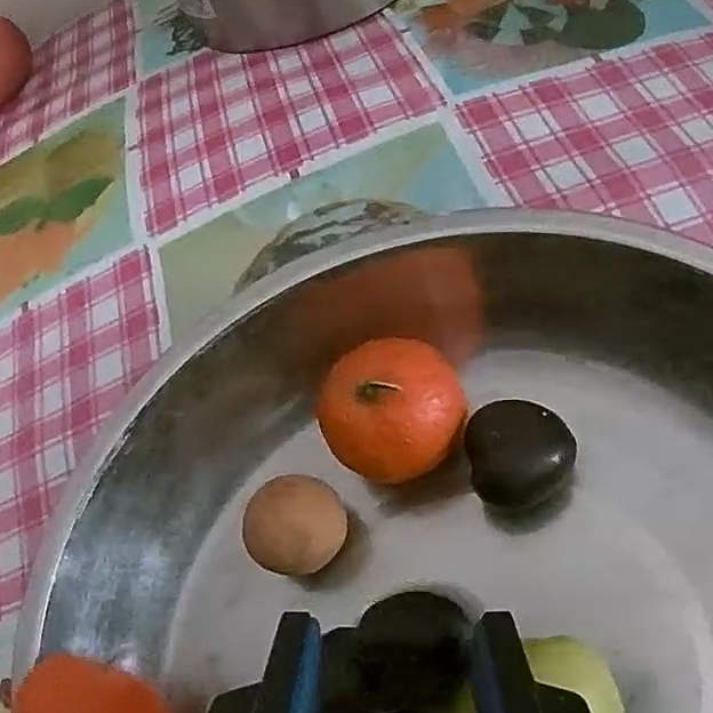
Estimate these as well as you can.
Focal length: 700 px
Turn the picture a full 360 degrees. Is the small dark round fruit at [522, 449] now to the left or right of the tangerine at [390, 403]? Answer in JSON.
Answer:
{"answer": "right"}
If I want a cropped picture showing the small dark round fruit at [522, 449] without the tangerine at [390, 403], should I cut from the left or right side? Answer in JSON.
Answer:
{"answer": "left"}
